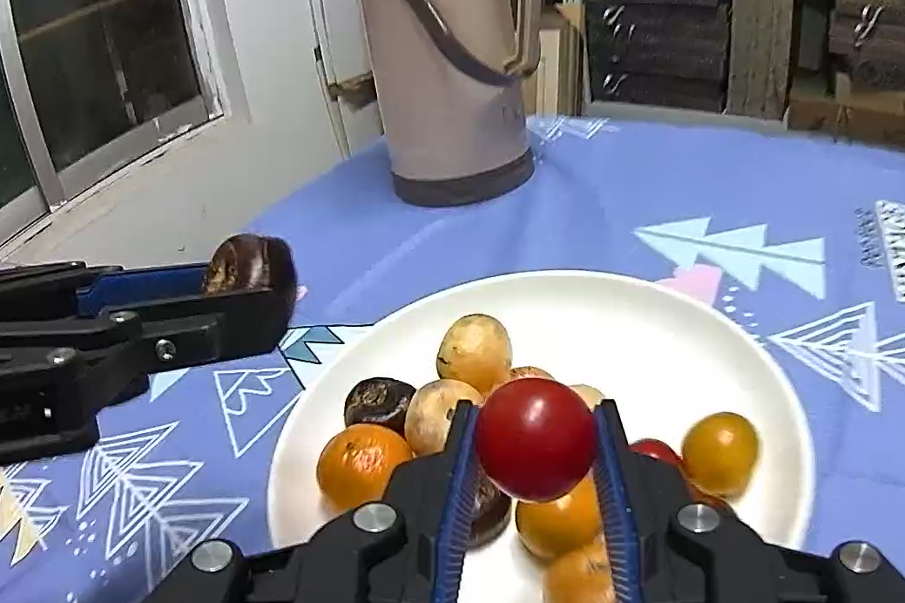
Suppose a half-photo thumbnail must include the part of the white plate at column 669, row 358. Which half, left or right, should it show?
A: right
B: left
A

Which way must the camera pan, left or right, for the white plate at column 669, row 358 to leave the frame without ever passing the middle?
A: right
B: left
B

